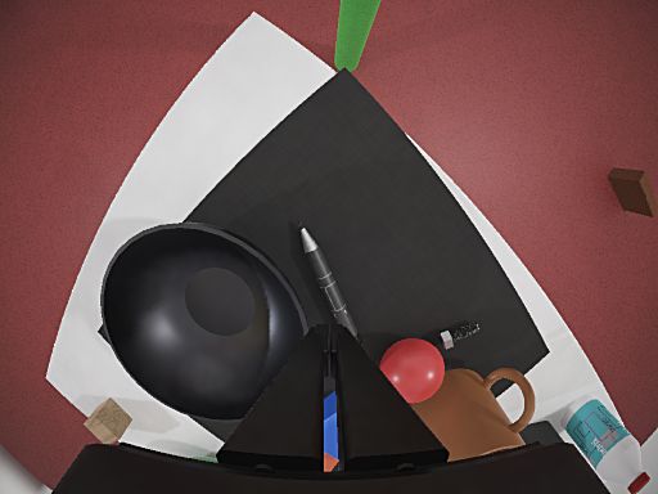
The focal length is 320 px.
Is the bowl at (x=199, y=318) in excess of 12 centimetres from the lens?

Yes

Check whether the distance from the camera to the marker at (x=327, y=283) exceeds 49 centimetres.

No

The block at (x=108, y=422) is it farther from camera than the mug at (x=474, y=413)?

Yes

